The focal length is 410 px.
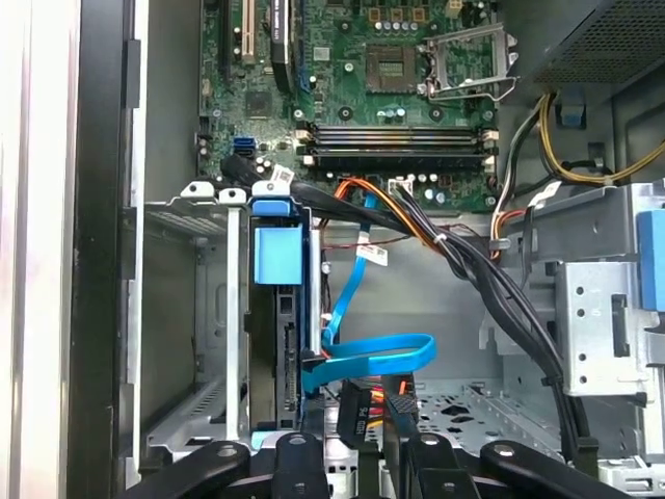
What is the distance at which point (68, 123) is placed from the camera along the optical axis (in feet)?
1.158

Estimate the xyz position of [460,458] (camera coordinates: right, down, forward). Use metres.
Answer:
(0.037, 0.057, 0.115)

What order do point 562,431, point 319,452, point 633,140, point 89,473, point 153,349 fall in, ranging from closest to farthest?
1. point 319,452
2. point 89,473
3. point 562,431
4. point 153,349
5. point 633,140

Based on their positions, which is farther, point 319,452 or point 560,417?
point 560,417

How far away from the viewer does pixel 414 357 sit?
0.173 metres

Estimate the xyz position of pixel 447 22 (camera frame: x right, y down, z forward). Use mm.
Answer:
(98, -196, 343)

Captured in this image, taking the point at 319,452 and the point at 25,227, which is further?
the point at 25,227

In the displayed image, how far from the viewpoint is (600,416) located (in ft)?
0.678

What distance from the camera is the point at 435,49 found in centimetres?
33.7

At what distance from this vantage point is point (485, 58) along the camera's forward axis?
0.339 meters

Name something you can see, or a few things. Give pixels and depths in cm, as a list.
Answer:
- motherboard (364, 83): 33.9 cm
- black power connector (358, 416): 16.0 cm

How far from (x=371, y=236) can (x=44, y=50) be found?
1.088 ft

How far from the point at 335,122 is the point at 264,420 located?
23.9 cm

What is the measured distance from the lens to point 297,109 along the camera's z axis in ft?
1.107

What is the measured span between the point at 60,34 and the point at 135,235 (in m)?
0.300

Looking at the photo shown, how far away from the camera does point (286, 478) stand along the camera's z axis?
0.093m

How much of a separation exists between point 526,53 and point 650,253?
19.3 centimetres

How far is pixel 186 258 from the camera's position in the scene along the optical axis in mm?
316
